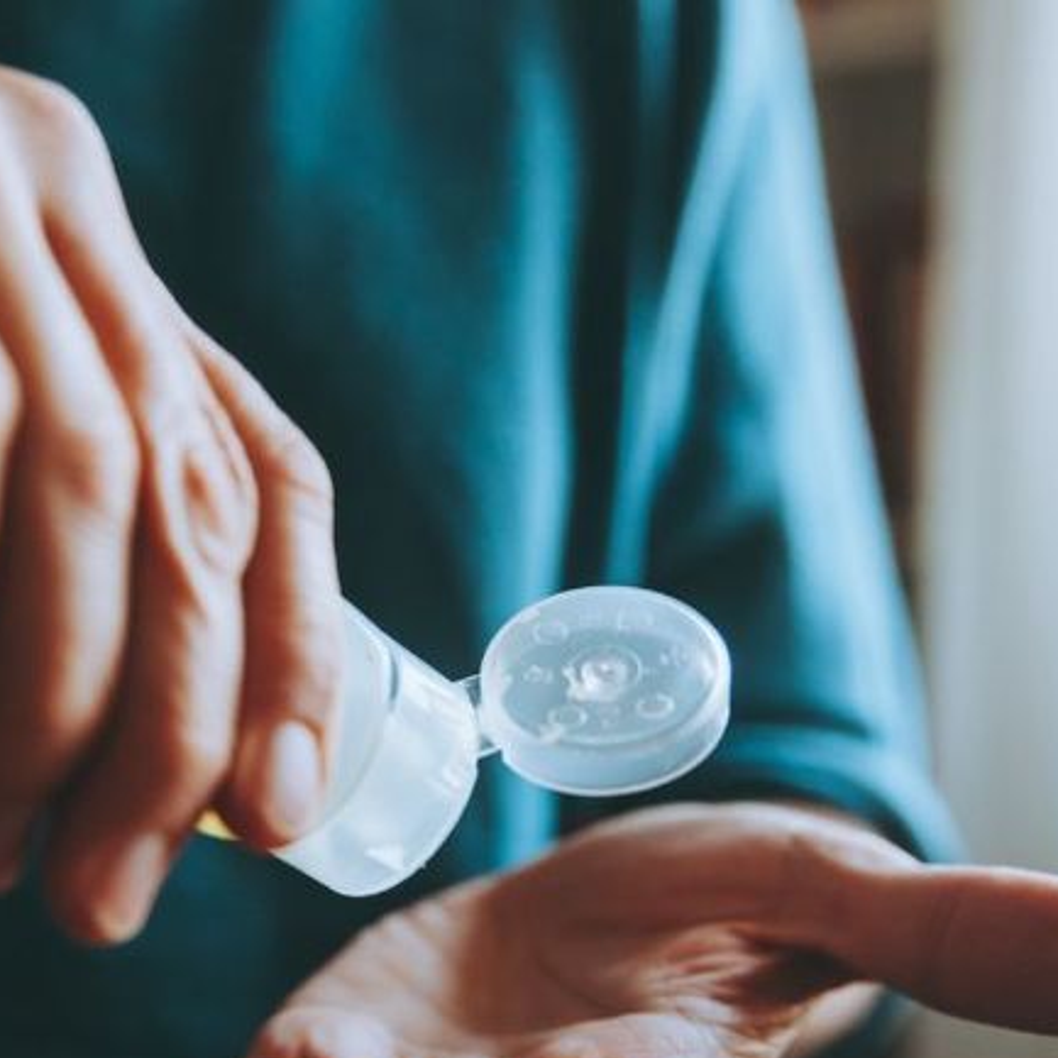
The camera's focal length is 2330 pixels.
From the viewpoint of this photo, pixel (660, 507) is 35.5 centimetres away.
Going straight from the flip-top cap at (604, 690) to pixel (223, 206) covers 9.6 centimetres.
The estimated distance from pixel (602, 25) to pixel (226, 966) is 14.8 centimetres.
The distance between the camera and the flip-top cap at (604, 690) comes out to 27.9 centimetres.
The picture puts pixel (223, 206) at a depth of 32.4 centimetres.
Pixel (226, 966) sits 34.6 centimetres from the camera.
